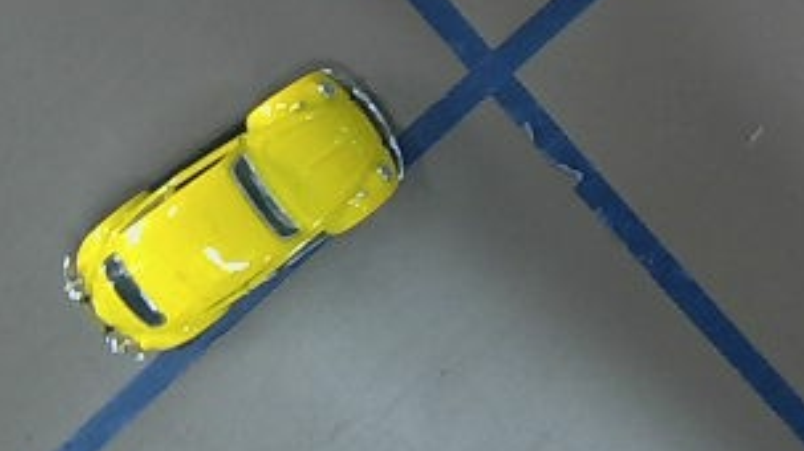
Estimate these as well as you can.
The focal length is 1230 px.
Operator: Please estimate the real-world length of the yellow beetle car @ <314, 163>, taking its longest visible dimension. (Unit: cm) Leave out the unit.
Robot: 11.0
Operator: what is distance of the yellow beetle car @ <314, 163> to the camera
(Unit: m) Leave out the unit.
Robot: 0.374
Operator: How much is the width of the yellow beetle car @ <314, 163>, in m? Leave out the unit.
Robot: 0.041
